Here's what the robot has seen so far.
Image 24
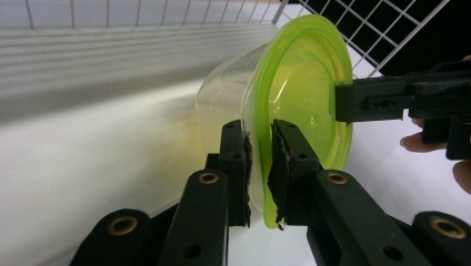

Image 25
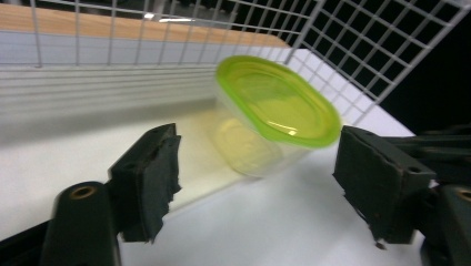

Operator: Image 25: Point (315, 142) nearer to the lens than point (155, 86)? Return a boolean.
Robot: True
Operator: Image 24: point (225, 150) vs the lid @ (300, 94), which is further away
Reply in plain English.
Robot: As for point (225, 150) and the lid @ (300, 94), the farther away is the lid @ (300, 94).
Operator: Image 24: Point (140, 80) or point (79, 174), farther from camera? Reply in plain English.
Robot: Of point (140, 80) and point (79, 174), the one with the larger depth is point (140, 80).
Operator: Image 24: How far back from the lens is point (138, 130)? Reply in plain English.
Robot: From where the picture was taken, point (138, 130) is about 15.7 centimeters away.
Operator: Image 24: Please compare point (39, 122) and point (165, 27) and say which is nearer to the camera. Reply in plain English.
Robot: When point (39, 122) and point (165, 27) are compared by distance to the camera, the closer is point (39, 122).
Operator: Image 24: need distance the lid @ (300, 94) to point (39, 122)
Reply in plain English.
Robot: In the real scene, the lid @ (300, 94) and point (39, 122) are separated by 14.9 centimeters, point to point.
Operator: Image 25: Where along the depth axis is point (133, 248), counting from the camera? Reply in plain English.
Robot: Seen from the camera, point (133, 248) lies at a depth of 14.2 centimeters.
